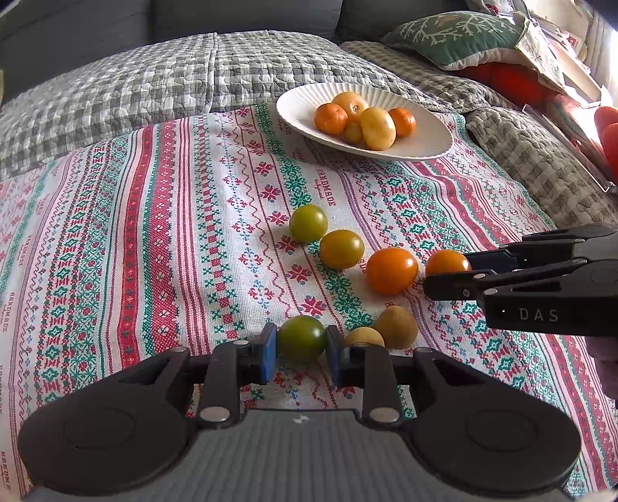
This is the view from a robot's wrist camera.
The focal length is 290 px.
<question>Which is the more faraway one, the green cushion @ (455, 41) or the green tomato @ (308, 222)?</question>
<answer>The green cushion</answer>
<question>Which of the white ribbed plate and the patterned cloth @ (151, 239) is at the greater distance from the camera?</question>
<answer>The white ribbed plate</answer>
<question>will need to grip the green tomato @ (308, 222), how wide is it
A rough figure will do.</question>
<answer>3 centimetres</answer>
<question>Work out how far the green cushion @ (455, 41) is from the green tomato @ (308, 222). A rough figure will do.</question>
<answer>56 centimetres</answer>
